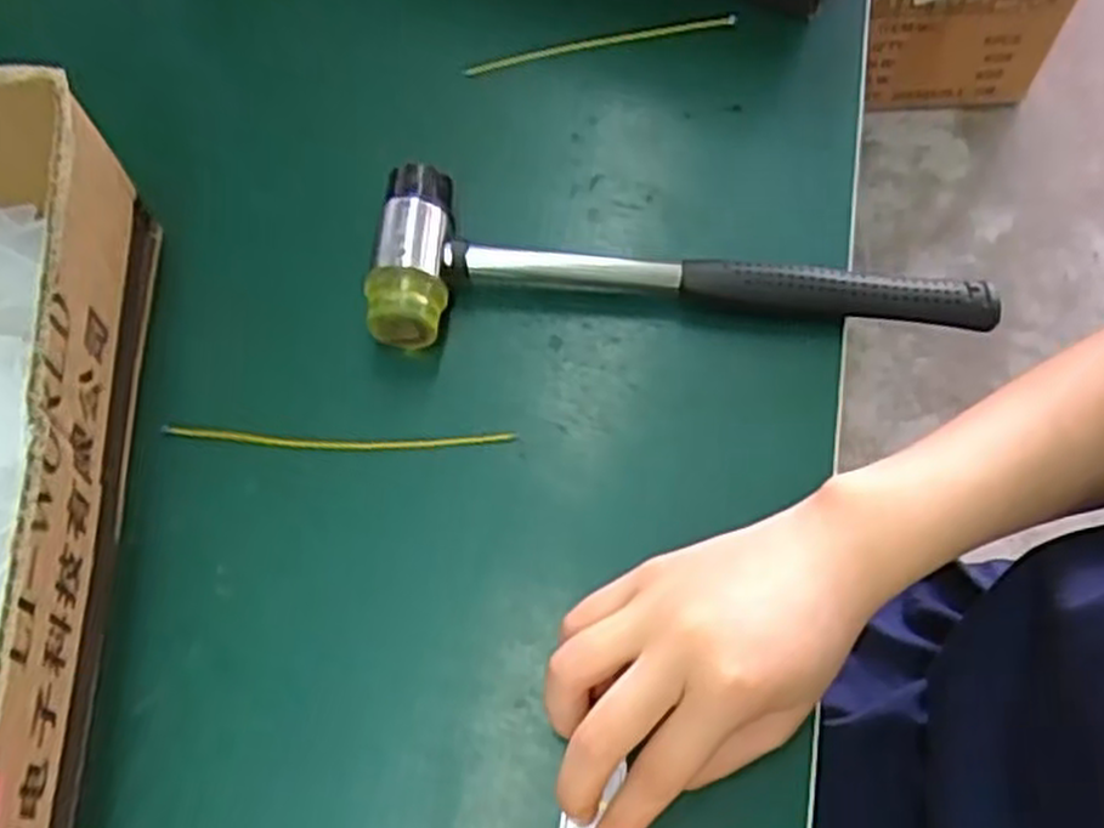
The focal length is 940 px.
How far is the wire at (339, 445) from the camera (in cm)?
36.0
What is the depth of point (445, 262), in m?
0.36
